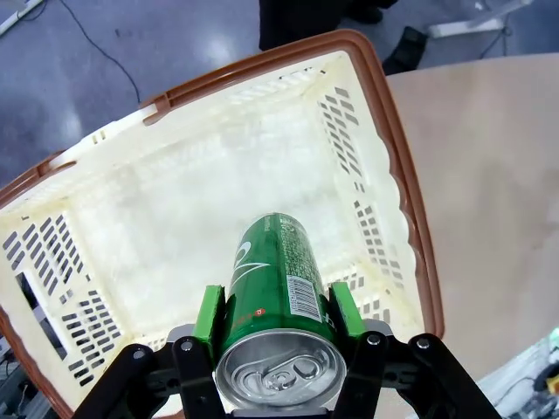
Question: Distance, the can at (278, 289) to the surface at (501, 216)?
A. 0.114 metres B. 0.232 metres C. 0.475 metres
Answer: C

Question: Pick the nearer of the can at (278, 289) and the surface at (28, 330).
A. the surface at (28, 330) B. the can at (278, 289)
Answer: B

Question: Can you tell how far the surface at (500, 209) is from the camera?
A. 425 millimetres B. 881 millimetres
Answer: A

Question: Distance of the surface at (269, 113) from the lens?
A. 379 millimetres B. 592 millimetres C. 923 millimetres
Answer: A

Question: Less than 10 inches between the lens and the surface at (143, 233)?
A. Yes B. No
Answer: B

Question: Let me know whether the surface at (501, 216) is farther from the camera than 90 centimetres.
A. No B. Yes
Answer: A

